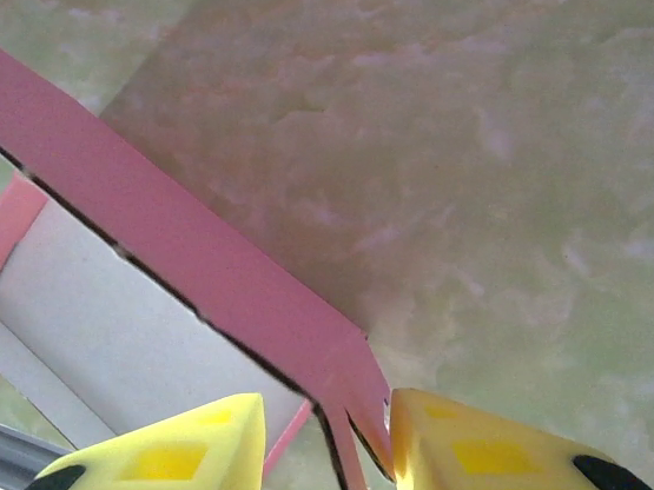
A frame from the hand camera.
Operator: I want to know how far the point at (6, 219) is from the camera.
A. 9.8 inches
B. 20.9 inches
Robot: A
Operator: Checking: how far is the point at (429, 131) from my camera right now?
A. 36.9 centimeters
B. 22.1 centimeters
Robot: B
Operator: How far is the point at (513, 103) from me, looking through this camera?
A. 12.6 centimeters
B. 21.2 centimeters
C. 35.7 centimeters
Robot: B
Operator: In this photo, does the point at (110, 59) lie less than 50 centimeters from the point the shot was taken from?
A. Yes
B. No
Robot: A
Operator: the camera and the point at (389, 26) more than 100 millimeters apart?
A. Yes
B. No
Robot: A
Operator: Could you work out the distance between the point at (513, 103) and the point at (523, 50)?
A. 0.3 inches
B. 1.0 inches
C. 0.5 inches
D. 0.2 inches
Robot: B
